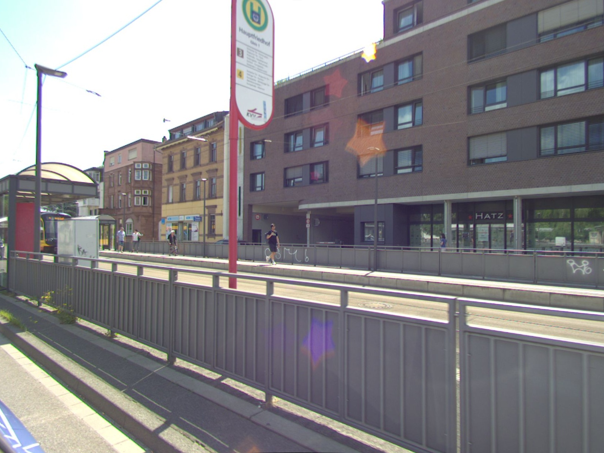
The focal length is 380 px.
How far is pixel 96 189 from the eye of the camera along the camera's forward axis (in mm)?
9730

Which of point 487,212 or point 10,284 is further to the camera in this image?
point 487,212

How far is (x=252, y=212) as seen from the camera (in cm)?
3590

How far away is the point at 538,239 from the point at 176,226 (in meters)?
40.0

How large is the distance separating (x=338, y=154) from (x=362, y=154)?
6.93 feet

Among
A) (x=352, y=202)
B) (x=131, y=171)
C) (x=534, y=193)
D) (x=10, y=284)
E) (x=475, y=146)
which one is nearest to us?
(x=10, y=284)

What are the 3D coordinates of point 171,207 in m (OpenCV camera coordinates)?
(-15.88, -2.18, 45.51)

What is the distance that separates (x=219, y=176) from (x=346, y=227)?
14.0m

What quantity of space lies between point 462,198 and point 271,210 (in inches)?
783

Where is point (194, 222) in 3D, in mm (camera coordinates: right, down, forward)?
(-11966, -457, 41820)

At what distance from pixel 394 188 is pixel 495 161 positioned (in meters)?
6.23

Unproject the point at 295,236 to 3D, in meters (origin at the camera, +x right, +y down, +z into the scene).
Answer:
(-0.73, 1.10, 40.34)

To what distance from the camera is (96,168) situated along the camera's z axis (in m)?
62.0

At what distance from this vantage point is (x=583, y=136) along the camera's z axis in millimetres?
18346

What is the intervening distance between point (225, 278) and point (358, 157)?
16410 mm

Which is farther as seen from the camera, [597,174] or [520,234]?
[520,234]

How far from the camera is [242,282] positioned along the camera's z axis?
499 inches

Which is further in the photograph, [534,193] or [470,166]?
[470,166]

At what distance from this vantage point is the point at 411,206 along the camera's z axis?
86.2ft

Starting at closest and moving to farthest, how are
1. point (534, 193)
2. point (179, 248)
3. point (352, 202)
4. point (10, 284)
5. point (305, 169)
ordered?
point (10, 284) → point (534, 193) → point (179, 248) → point (352, 202) → point (305, 169)

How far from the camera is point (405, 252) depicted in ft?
45.4

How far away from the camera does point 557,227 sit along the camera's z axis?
20.5 m

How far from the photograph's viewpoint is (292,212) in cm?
3987
